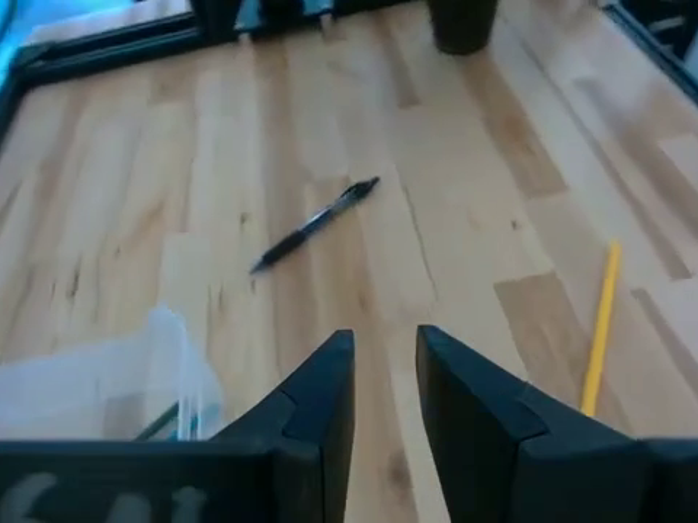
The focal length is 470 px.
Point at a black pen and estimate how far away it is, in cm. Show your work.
Pixel: (355, 193)
Edge pixels: (250, 272), (376, 177)
Size in the image = √((376 − 250)² + (272 − 177)²) = 158 px
Physical size ≈ 14.1 cm
Distance = focal length × physical size ÷ size in the image = 470 × 14.1 ÷ 158 = 41.9 cm
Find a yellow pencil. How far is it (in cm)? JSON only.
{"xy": [604, 314], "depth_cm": 31.8}
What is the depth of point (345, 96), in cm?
51.7
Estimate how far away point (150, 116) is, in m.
0.55
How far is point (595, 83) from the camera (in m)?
0.47
